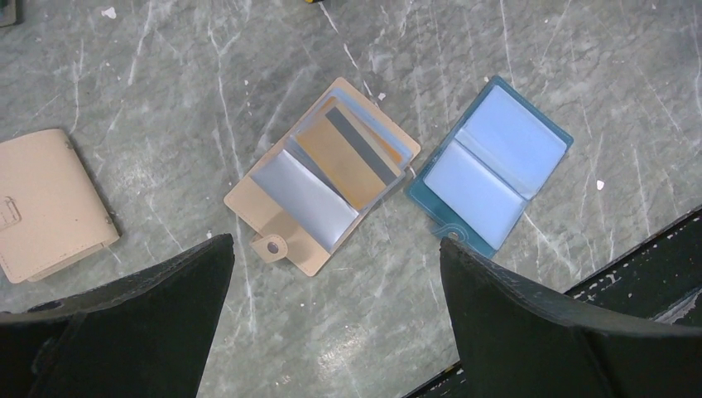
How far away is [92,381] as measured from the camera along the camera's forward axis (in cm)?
6.8

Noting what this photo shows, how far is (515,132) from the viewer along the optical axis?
34.7cm

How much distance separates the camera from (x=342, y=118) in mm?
324

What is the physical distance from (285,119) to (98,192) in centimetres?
17.4

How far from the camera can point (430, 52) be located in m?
0.357

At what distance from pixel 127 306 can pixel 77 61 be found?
338 mm

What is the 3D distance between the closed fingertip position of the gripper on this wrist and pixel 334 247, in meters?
0.170

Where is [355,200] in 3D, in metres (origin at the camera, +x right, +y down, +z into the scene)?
(0.005, -0.001, 0.321)

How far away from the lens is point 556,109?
0.369 m

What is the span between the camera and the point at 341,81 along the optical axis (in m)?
0.336

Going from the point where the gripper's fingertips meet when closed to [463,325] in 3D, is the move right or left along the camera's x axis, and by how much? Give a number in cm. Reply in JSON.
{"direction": "right", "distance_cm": 4.3}

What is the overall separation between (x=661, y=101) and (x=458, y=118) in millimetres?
237

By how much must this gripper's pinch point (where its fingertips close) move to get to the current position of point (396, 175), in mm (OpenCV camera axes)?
(49, -41, 176)

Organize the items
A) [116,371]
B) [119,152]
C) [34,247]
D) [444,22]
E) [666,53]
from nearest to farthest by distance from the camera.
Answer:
[116,371], [34,247], [119,152], [444,22], [666,53]

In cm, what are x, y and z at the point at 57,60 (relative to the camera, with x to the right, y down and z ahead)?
(-25.8, -12.4, 31.2)

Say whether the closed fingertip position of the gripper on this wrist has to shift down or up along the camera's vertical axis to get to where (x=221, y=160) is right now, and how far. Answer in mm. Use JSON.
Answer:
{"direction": "up", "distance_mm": 54}

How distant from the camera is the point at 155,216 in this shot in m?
0.310

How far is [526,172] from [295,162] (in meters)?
0.220

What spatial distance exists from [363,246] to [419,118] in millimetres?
136

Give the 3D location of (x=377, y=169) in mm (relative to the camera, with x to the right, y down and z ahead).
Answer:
(24, -29, 324)

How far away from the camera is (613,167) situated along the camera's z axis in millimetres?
371

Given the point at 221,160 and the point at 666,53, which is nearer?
the point at 221,160

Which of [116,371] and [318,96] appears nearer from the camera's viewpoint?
[116,371]

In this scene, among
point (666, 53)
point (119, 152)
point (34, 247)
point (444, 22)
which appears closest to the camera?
point (34, 247)

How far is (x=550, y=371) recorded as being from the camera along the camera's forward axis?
6.7 cm

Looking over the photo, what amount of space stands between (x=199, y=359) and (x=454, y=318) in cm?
8.8
